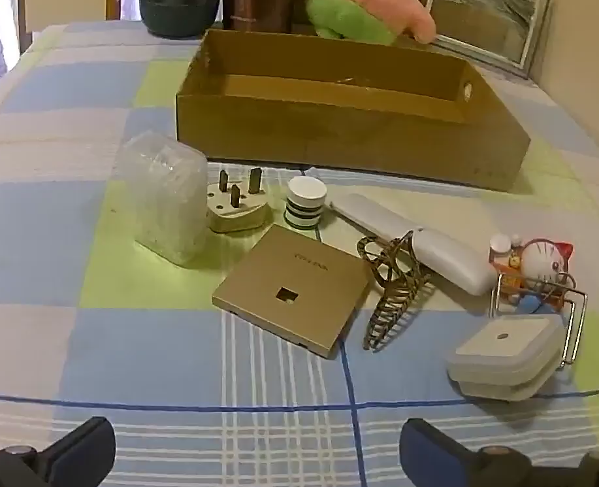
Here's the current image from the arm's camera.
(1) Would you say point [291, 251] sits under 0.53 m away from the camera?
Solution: Yes.
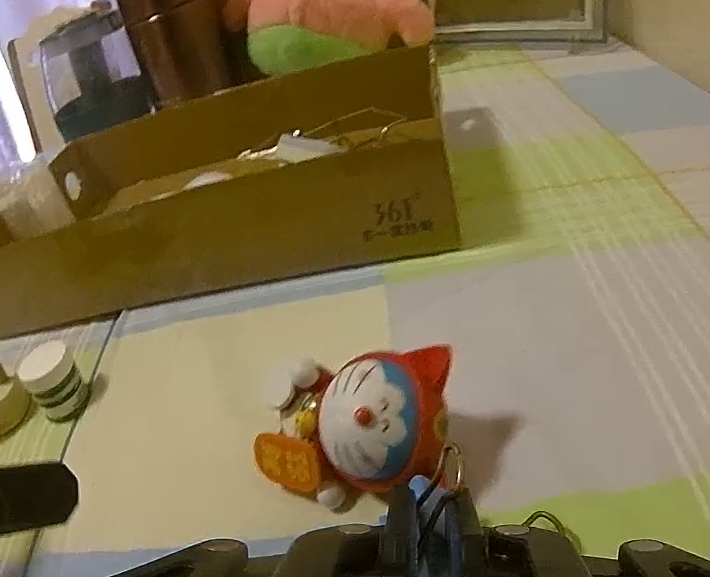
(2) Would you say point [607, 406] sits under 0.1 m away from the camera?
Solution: No.
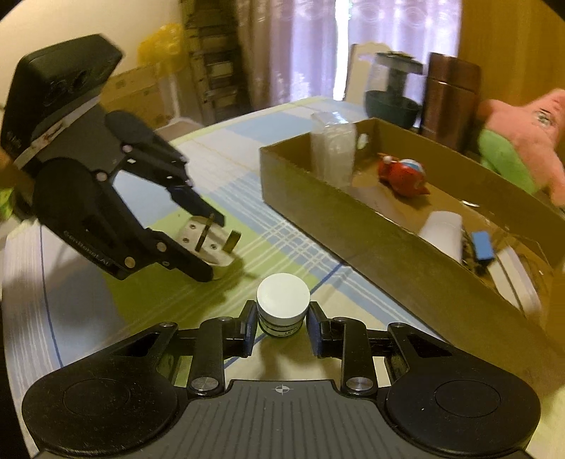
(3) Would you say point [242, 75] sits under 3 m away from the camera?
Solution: Yes.
